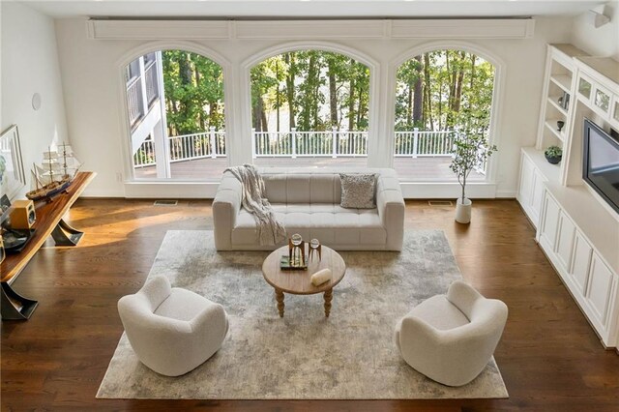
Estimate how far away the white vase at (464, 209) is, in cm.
796.1
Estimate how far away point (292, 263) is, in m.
5.867
